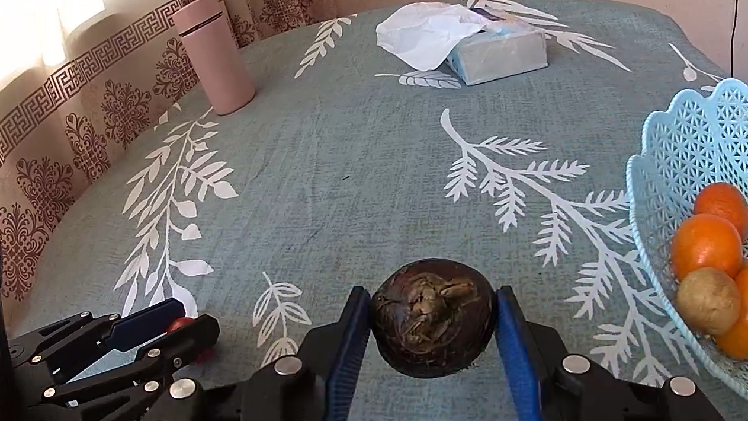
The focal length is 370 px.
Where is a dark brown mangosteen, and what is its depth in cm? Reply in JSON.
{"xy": [433, 318], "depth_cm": 10.3}
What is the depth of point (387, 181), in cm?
25.8
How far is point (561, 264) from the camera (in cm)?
18.3
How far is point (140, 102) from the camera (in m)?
0.50
